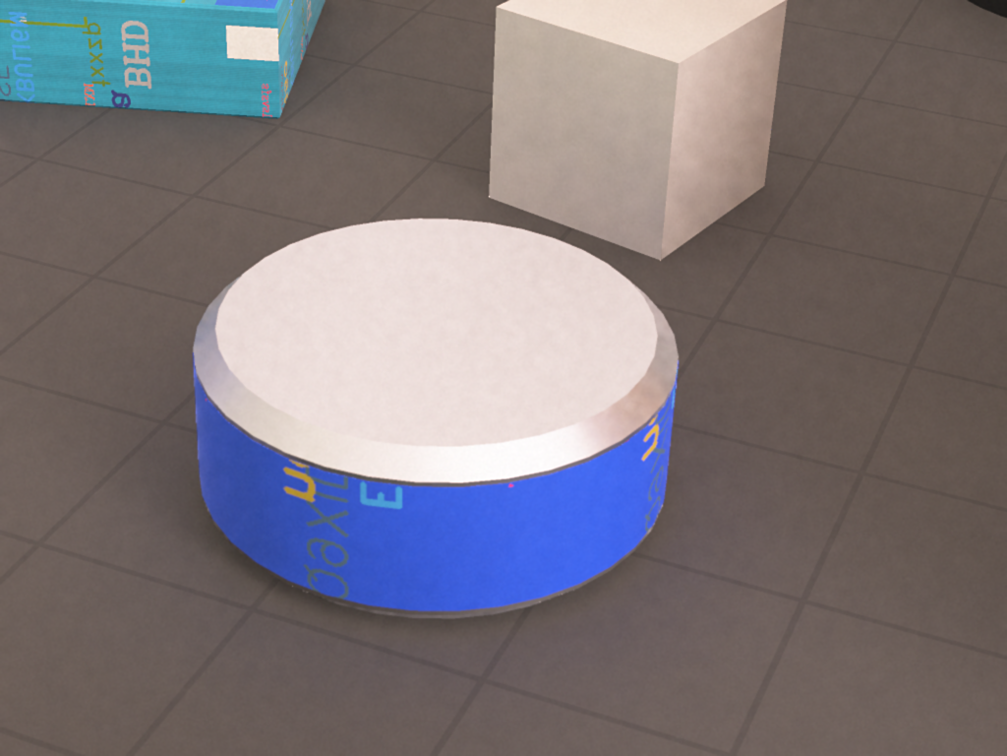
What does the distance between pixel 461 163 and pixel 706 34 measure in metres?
0.076

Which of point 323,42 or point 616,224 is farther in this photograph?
point 323,42

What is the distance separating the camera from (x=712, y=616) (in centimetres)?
33.5

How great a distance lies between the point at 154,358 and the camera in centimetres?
39.7

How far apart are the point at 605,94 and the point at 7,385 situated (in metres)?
0.141

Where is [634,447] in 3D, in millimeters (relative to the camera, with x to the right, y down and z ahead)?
(22, 12, 328)

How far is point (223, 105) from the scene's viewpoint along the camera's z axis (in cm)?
49.2

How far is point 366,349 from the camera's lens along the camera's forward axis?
0.337 metres

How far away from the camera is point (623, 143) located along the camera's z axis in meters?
0.432

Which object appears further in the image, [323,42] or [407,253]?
[323,42]

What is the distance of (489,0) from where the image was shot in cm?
56.5

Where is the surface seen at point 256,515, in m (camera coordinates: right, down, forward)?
(-0.041, 0.023, 0.329)

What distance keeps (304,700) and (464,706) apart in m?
0.025

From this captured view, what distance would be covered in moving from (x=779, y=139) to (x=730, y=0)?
59mm

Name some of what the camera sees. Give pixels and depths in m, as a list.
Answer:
- can [434, 416]: 0.320 m

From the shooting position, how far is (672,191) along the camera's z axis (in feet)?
1.419

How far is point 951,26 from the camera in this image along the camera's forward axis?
56.3 cm

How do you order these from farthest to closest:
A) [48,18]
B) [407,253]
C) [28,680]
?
[48,18] > [407,253] > [28,680]
